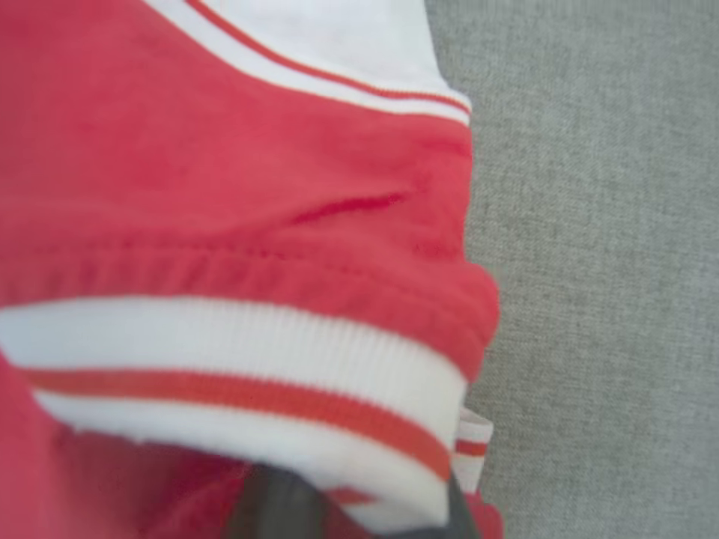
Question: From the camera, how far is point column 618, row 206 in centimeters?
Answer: 11.0 centimeters

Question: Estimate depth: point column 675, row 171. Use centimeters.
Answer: 11.2 centimeters

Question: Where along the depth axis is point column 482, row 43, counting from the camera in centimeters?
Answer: 11.3 centimeters

